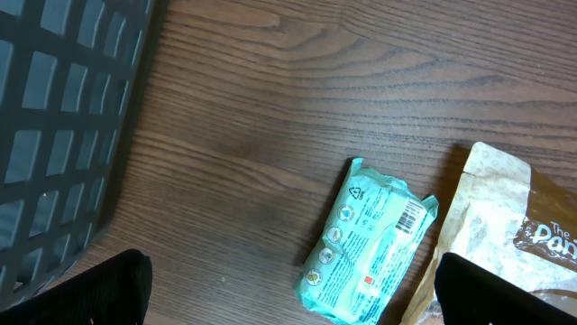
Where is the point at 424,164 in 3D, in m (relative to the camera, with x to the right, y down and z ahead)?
(0.112, 0.001, 0.243)

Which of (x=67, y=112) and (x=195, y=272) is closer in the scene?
(x=67, y=112)

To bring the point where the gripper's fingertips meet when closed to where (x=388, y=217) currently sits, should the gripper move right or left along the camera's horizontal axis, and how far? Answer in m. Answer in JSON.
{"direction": "right", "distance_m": 0.077}

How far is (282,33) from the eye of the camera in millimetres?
243

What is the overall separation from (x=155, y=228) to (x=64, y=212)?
89mm

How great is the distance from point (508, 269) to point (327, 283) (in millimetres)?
129

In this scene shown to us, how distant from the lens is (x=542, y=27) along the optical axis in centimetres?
22.9

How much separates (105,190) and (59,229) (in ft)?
0.147

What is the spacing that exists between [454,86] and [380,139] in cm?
7.3

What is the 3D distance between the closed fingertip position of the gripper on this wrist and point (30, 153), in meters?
0.137

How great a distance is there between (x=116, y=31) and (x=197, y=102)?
8.5 cm

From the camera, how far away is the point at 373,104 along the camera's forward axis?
24.2cm

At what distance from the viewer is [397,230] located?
0.742 ft

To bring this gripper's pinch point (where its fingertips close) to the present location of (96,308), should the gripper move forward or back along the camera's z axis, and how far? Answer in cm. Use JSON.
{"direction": "back", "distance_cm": 2.2}

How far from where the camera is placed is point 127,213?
26.4cm

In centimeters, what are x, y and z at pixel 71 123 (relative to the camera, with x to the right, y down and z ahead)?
(-12.2, -2.2, 16.2)

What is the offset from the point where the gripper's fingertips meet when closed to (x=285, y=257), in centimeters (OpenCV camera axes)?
(-0.3, 4.9, 16.2)

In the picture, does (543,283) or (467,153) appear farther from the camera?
(467,153)

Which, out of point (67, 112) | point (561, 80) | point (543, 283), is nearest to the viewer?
point (67, 112)

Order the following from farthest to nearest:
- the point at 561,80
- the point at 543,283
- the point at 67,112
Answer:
1. the point at 561,80
2. the point at 543,283
3. the point at 67,112

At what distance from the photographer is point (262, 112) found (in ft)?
0.816

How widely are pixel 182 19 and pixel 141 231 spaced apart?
190 millimetres

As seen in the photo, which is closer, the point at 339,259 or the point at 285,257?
the point at 339,259

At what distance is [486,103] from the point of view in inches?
9.30

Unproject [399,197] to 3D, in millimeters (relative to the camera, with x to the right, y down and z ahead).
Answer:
(85, 26, 225)

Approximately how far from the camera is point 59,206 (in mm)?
174

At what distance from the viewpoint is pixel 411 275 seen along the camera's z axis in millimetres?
251
